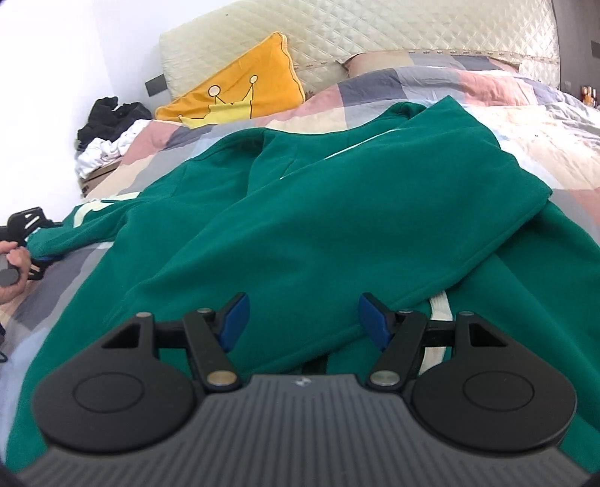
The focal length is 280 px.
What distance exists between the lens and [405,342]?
2.82 inches

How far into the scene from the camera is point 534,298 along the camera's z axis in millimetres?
139

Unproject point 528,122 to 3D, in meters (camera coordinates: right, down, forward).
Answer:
(0.543, -0.265, 0.478)

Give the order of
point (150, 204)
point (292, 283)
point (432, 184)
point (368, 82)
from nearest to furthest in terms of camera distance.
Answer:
point (292, 283), point (432, 184), point (150, 204), point (368, 82)

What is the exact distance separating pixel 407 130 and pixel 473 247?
0.577 ft

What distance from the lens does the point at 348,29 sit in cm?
83.0

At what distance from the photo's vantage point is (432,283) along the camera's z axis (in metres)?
0.172

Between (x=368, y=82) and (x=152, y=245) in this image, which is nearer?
(x=152, y=245)

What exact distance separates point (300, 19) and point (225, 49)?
329 millimetres

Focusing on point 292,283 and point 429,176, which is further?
point 429,176

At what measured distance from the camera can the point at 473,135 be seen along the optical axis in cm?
24.7

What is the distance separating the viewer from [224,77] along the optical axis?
2.954ft

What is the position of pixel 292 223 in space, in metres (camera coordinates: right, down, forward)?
(-0.010, -0.006, 0.209)

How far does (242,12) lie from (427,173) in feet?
3.609

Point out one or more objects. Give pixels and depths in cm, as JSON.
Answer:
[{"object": "orange crown cushion", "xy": [240, 93], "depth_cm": 87.1}, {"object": "checked quilt", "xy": [525, 124], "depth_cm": 47.7}, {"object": "cream padded headboard", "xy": [375, 33], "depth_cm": 81.9}, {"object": "large green sweatshirt", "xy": [337, 209], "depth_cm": 21.1}]

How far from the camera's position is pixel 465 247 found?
0.179m

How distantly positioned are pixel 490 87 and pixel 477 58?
340 mm

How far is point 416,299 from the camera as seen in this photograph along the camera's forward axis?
0.550 feet
